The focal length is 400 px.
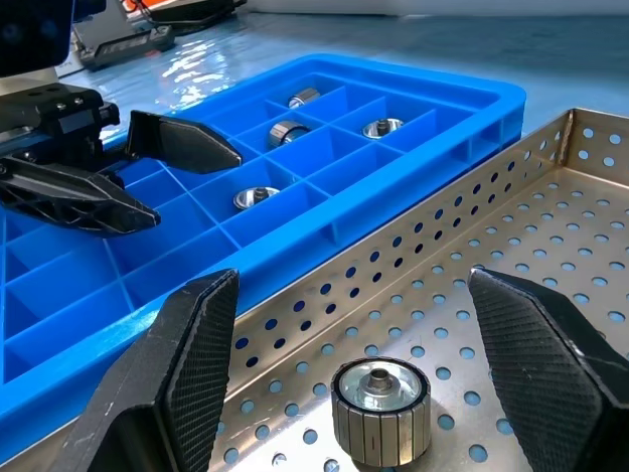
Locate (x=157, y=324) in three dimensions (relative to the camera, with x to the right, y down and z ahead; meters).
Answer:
(-0.028, 0.016, 0.068)

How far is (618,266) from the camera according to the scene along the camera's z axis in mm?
195

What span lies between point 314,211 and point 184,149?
87 mm

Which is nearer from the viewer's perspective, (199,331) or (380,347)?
(199,331)

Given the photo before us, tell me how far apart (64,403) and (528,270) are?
0.21 metres

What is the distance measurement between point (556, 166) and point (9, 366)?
32.2 cm

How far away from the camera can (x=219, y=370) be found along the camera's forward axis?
7.9 centimetres

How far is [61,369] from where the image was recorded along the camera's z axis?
13.4cm

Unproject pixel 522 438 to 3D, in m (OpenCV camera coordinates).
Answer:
(0.041, 0.040, 0.077)

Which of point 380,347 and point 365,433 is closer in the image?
point 365,433

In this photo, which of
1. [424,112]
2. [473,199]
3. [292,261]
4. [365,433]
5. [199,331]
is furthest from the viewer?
[424,112]

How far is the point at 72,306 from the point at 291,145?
0.547ft

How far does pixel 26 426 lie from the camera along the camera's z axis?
0.425ft

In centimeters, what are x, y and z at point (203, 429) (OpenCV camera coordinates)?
(-2.0, 3.4, 6.9)

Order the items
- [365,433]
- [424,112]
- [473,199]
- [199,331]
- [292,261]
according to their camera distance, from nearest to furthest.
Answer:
[199,331], [365,433], [292,261], [473,199], [424,112]

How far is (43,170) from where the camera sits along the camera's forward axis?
0.525 ft

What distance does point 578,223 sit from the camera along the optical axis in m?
0.22

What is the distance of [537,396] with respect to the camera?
0.07 m

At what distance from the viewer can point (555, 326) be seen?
2.73 inches

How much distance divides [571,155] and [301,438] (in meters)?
0.24

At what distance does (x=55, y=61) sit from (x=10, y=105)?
0.03 metres

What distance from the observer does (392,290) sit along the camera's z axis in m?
0.21

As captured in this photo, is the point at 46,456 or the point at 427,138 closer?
the point at 46,456
